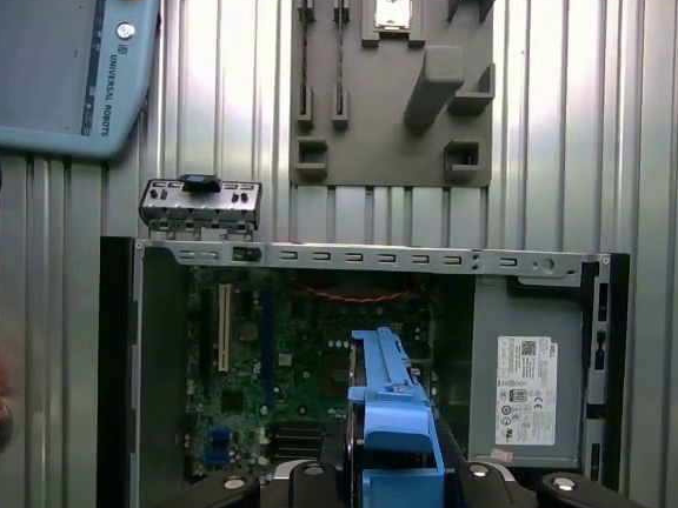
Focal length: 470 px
[INFO] the disk at (390, 402) distance from lens: 132 mm
[INFO] depth at the point at (453, 506): 108 mm
[INFO] closer to viewer the grey fixture plate at (390, 85) vs the grey power supply at (526, 389): the grey power supply
